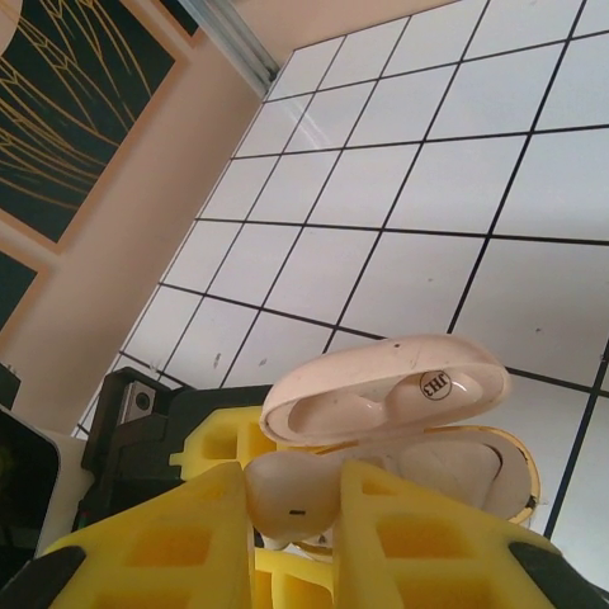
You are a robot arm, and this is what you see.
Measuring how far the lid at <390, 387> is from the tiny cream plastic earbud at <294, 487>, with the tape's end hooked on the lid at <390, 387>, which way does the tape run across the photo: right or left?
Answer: left
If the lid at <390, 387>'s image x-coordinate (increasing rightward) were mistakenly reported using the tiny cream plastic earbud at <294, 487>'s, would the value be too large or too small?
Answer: too small
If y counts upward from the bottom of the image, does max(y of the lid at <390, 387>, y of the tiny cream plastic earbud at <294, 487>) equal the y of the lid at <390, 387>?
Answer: yes
